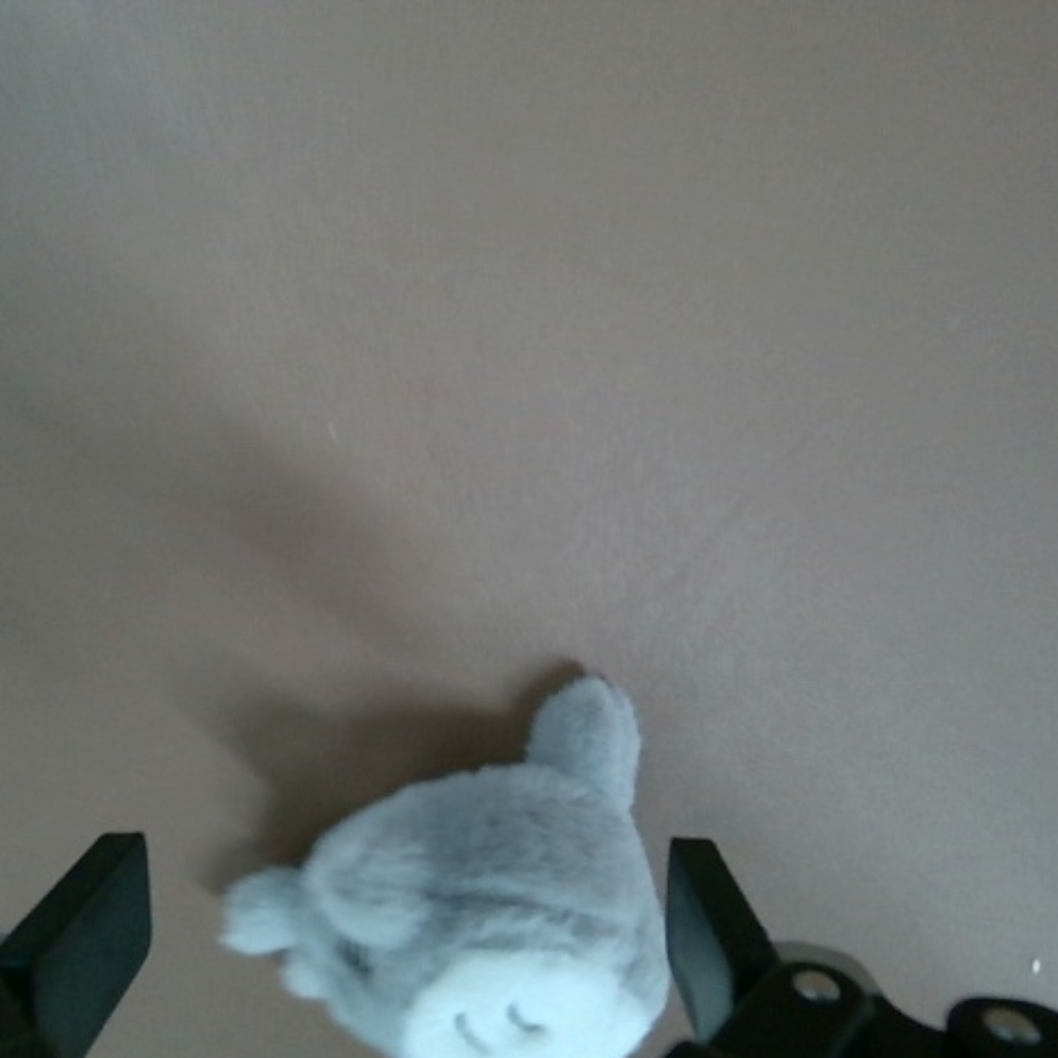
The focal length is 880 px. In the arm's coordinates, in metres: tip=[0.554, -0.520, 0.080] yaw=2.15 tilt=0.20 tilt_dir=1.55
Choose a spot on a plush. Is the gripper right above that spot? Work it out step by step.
Plush: pixel (480, 911)
Where the gripper would land: (376, 725)
Error right in the image ~ 0.017 m
Error up in the image ~ -0.021 m
Image right, in the arm's axes = (cos(yaw), sin(yaw)) = (cos(2.15), sin(2.15)) = (-0.547, 0.837)
Image up, in the arm's axes = (-sin(yaw), cos(yaw)) = (-0.837, -0.547)
Move = error right * image right + error up * image up = 0.017 * (-0.547, 0.837) + (-0.021) * (-0.837, -0.547) = (0.008, 0.026) m
New position = tip + move = (0.554, -0.520) + (0.008, 0.026) = (0.562, -0.494) m
Distance to move = sqrt(0.008**2 + 0.026**2) = 0.027 m
Lined up (within 0.02 m)? 0.027 >= 0.02, so no
